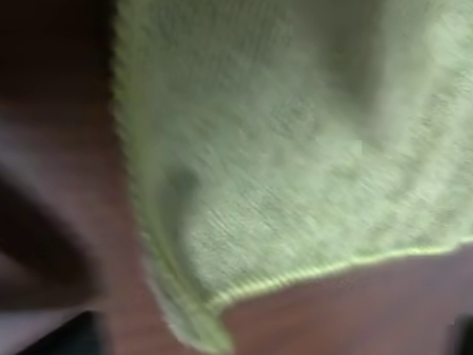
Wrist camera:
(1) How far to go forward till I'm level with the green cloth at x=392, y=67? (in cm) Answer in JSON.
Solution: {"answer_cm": 5.0}
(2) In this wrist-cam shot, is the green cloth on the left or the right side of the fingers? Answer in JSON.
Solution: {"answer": "right"}
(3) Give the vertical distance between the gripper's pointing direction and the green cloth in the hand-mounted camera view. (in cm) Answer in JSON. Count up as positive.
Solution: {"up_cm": 4.3}
